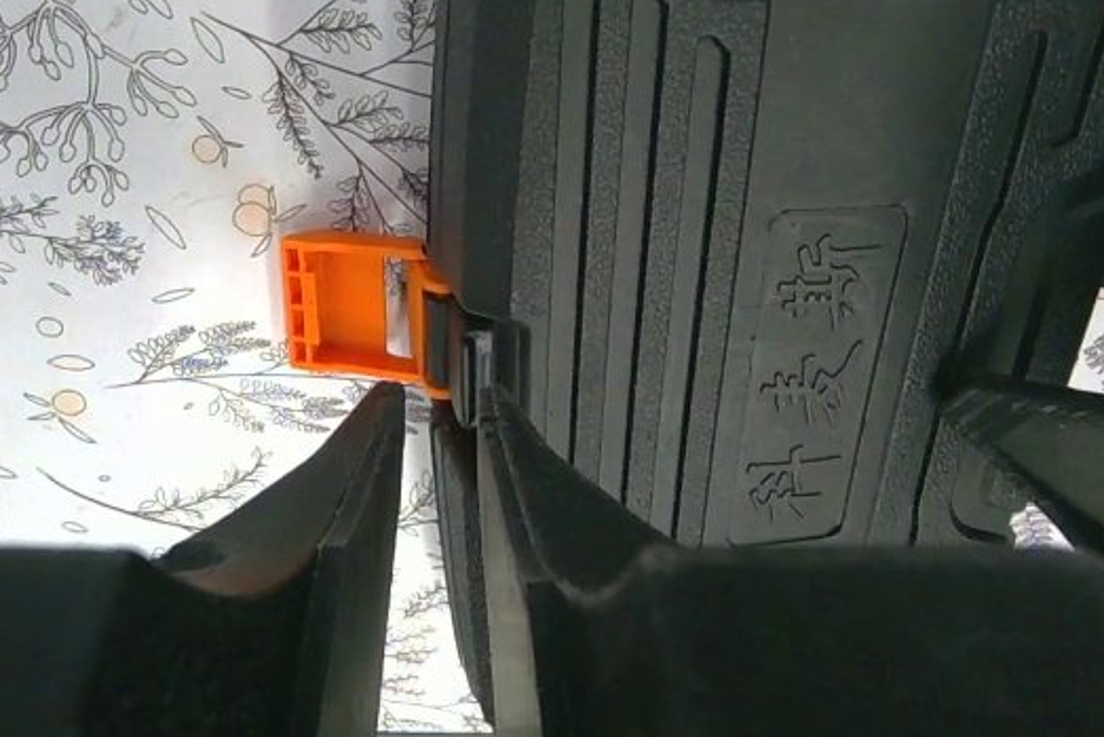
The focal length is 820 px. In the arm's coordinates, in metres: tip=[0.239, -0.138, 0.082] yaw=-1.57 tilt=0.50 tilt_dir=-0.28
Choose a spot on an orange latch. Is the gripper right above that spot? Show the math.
Orange latch: at (332, 267)
Where the gripper would land: (413, 313)
Error right in the image ≈ -0.017 m
Error up in the image ≈ 0.001 m
Image right, in the arm's axes = (cos(yaw), sin(yaw)) = (cos(-1.57), sin(-1.57)) = (0.001, -1.000)
Image up, in the arm's axes = (-sin(yaw), cos(yaw)) = (1.000, 0.001)
Move = error right × image right + error up × image up = -0.017 × (0.001, -1.000) + 0.001 × (1.000, 0.001) = (0.001, 0.017) m
New position = tip + move = (0.239, -0.138) + (0.001, 0.017) = (0.240, -0.121) m
Length of the move = √(0.001² + 0.017²) = 0.017 m
Lined up (within 0.02 m)? 0.017 < 0.02, so yes
